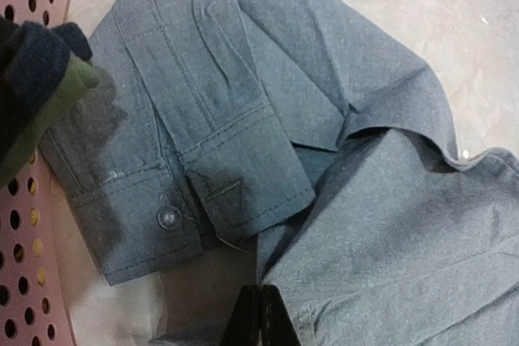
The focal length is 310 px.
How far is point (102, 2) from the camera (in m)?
0.16
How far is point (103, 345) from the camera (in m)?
0.13
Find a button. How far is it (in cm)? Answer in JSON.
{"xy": [167, 214], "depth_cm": 14.0}
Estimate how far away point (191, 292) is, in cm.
13.8
